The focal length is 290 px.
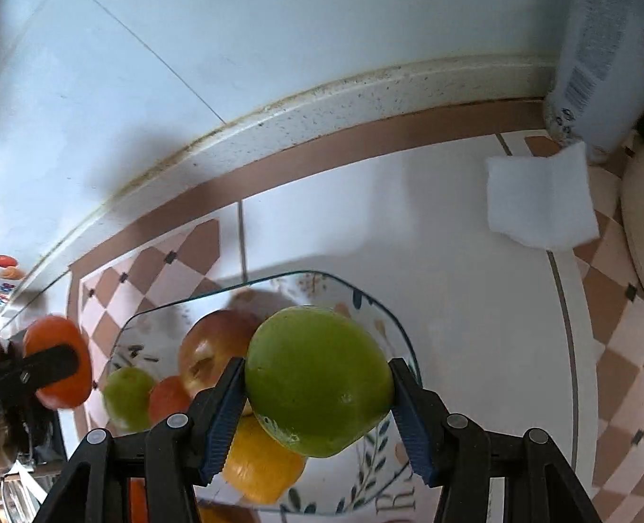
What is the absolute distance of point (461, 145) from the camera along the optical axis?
0.645ft

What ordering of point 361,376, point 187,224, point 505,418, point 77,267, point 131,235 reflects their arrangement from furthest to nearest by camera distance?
1. point 77,267
2. point 131,235
3. point 187,224
4. point 505,418
5. point 361,376

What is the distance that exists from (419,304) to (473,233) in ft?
0.203

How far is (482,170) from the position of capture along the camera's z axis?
18.7 cm

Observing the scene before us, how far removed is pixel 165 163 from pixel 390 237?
0.678 feet

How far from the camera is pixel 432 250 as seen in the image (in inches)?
7.27

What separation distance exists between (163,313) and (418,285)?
0.193 m

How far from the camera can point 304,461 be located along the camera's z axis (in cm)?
14.0

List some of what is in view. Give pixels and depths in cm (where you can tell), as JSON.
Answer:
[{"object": "yellow-orange citrus", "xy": [262, 464], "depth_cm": 12.3}, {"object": "green apple", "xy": [318, 379], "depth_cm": 9.0}, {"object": "red-yellow apple", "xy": [210, 346], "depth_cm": 14.4}, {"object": "white folded cloth", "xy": [539, 199], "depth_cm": 15.7}, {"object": "small orange-red fruit", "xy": [167, 400], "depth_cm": 15.4}, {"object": "orange", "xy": [58, 333]}]

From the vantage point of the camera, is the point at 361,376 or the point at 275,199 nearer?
the point at 361,376

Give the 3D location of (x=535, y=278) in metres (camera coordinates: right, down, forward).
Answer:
(0.143, 0.007, 0.157)

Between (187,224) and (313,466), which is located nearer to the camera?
(313,466)

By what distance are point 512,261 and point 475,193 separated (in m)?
0.055

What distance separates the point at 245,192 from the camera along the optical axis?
0.244 m

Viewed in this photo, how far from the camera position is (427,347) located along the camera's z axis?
0.169 metres

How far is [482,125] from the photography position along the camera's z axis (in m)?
0.195

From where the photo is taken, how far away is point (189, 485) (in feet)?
0.164

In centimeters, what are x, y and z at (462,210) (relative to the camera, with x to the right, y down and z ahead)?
(9.7, -3.7, 18.5)
